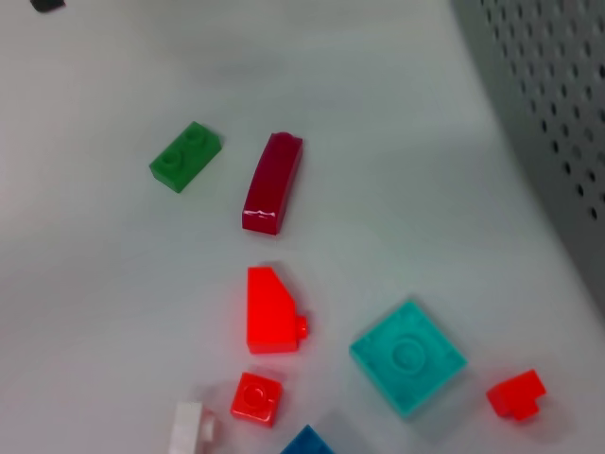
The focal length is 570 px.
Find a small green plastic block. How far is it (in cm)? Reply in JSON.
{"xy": [194, 148], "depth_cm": 26.3}
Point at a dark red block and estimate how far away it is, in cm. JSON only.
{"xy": [263, 212], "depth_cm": 24.3}
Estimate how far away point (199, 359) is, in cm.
22.7
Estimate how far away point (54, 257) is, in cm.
25.0
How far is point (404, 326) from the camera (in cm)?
22.1
